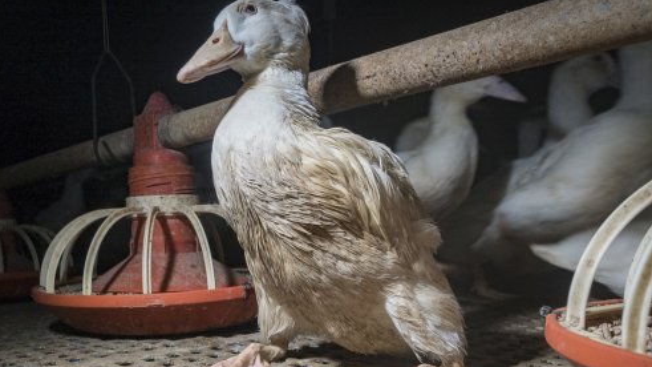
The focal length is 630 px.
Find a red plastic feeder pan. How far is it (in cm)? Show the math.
Location: (154, 258)
Endpoints: (133, 333), (167, 101)
Span in the image = √((167 − 133)² + (333 − 101)²) = 234 px
Real span ≈ 36.6 cm
Depth = focal length × real span / span in the image = 630 × 36.6 / 234 = 98.5 cm
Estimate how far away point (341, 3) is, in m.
1.652
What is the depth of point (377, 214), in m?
0.675
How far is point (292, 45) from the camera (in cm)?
74.6
